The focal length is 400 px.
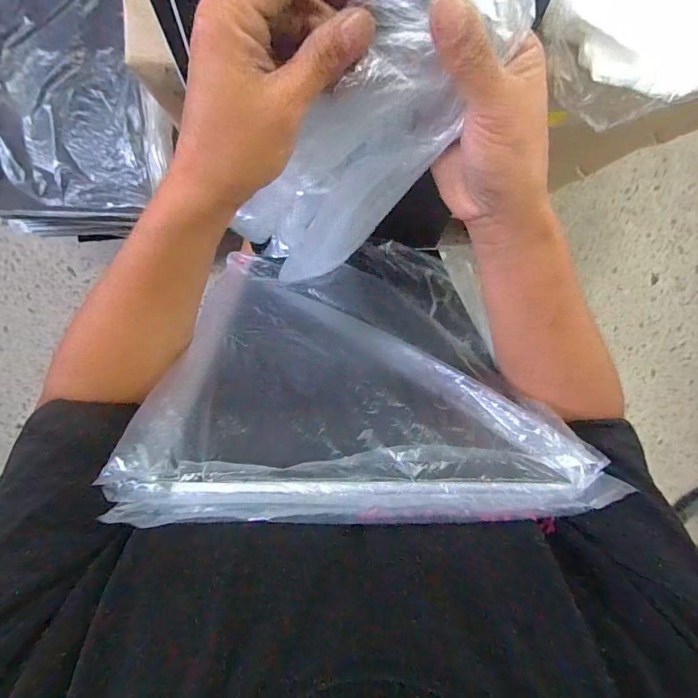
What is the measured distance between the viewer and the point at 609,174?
1.008 meters

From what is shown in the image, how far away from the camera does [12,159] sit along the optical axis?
577 mm

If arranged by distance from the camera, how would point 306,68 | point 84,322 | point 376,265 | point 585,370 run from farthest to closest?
1. point 376,265
2. point 585,370
3. point 84,322
4. point 306,68

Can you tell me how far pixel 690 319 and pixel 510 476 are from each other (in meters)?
1.156

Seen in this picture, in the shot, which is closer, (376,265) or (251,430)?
(251,430)

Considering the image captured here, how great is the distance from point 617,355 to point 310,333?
1.051 m

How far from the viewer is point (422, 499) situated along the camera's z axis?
23.5cm

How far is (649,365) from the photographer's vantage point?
106.9 cm

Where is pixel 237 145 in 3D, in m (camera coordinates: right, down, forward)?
(-0.053, -0.097, 0.188)

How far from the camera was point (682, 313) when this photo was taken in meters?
1.052

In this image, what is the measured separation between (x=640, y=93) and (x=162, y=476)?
1.543 feet

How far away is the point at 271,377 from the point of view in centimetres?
30.1

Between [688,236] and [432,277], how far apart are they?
3.264ft

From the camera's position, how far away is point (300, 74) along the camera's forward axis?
0.182 metres

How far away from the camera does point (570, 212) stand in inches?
40.17

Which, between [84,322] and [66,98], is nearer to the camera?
[84,322]

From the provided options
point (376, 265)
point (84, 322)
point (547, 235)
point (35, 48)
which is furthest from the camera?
point (35, 48)

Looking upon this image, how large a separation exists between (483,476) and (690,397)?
118.5 cm

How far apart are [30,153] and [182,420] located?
583 mm

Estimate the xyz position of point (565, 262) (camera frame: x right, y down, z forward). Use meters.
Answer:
(0.134, -0.053, 0.245)

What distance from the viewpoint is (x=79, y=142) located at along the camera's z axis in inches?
23.07

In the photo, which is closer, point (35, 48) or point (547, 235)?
point (547, 235)

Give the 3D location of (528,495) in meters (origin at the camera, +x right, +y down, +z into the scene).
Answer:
(0.108, 0.089, 0.240)
